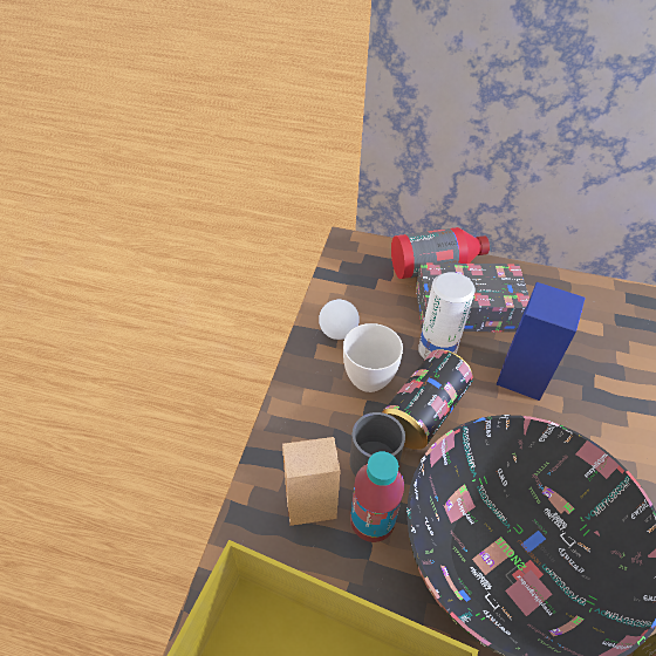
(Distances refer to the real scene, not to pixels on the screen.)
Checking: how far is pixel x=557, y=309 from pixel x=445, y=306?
Approx. 129 millimetres.
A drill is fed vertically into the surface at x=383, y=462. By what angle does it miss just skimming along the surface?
Approx. 90°.
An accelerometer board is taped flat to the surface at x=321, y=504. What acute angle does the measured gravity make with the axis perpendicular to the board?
Approx. 90°.
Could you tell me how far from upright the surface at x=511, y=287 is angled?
Approx. 90°.
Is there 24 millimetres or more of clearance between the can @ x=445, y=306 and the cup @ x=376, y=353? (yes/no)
Yes.
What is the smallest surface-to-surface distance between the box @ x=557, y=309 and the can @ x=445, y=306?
Approx. 64 millimetres.
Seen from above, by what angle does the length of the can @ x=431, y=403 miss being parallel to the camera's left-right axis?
Approx. 53°.
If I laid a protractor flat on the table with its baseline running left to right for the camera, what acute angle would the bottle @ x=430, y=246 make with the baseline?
Approx. 13°.
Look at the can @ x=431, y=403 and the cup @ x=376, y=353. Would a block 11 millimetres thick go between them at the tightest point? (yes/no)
Yes.
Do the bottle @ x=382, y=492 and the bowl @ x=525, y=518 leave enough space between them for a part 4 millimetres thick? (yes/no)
Yes.
